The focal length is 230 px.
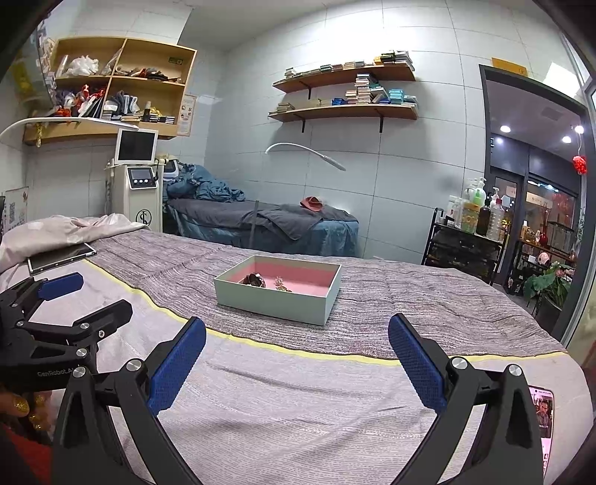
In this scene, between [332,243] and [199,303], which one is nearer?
[199,303]

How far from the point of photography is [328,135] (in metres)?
1.582

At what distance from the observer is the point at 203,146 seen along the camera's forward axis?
8.561ft

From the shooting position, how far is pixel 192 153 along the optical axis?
252.0 cm

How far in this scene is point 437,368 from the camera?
0.211 feet

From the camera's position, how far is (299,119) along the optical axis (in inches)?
67.09

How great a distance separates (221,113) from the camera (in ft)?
7.825

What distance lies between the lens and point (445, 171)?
3.685 ft

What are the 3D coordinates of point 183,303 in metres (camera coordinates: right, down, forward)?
(-0.199, 0.092, 0.356)

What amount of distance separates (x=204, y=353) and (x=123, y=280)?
0.939 feet

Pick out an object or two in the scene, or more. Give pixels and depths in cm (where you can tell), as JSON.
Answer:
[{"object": "box", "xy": [275, 302], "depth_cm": 34.1}, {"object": "jewelry", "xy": [262, 280]}]

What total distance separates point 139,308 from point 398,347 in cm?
38.0

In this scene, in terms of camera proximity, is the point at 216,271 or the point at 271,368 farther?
the point at 216,271

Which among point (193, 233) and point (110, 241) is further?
point (193, 233)

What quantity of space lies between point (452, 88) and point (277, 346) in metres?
1.689

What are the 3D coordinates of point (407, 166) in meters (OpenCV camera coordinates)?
(0.703, -0.541, 1.273)

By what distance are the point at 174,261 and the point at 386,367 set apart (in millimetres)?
527

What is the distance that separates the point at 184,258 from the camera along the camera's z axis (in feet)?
1.842
